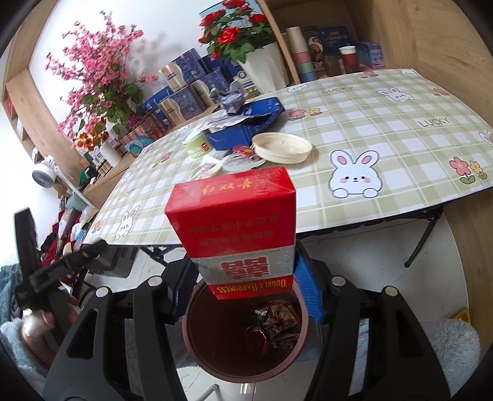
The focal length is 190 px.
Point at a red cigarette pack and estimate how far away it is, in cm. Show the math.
Location: (237, 228)
Edge pixels: (181, 243), (296, 227)
Size in pixels = √((296 - 181)² + (243 - 227)²) = 116 px
Real size ≈ 5.5 cm
Depth = focal length × real size / size in pixels = 190 × 5.5 / 116 = 9.0 cm
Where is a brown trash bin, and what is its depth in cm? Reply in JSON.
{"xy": [197, 349], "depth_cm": 28.3}
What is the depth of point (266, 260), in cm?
9.6
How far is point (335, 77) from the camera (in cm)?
48.4
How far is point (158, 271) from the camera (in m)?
0.925
